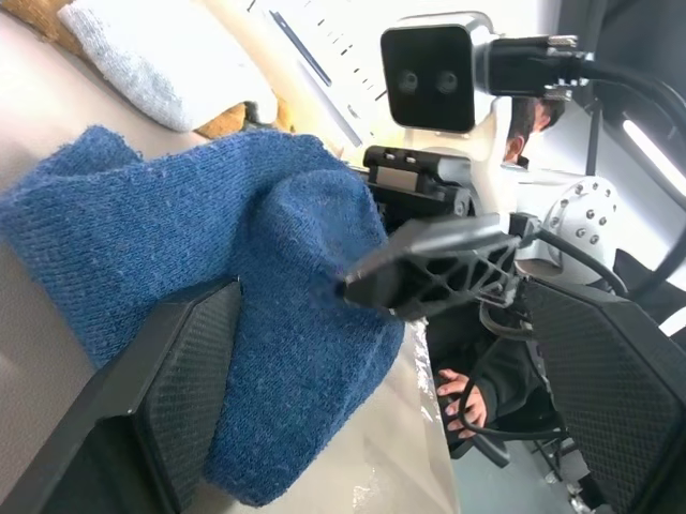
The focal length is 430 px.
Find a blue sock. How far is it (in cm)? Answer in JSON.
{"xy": [248, 278], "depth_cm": 10.5}
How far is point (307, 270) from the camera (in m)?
0.10
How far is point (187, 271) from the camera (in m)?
0.09
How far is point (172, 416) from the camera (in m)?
0.06
